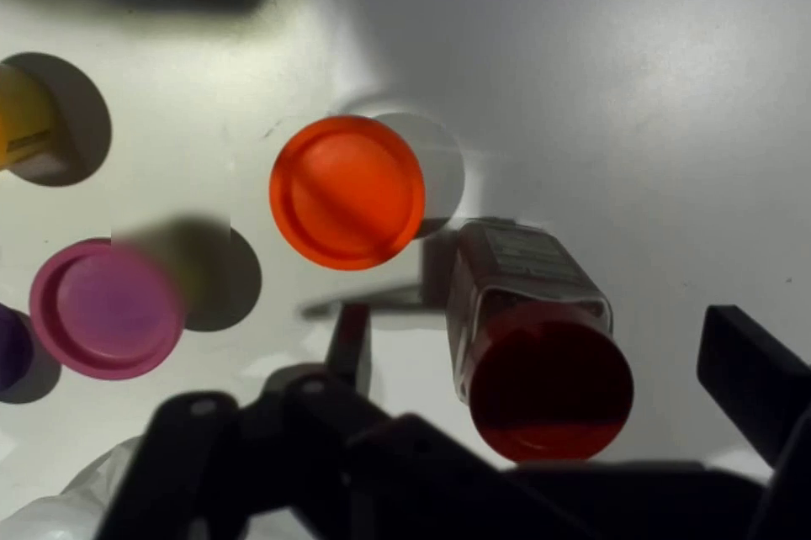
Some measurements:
Prompt: Which direction, right or left, gets the orange cup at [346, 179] over to the magenta lid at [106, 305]?
Response: Left.

Prompt: From the camera's view, does the brown red-lidded jar sit to the right or to the left of the magenta lid?
Response: Right.

Prompt: To land on the orange cup, should the magenta lid move up or down on screen?
Response: Up.

Prompt: Should the brown red-lidded jar go down or up in the frame in order to reach the orange cup?
Response: Up.

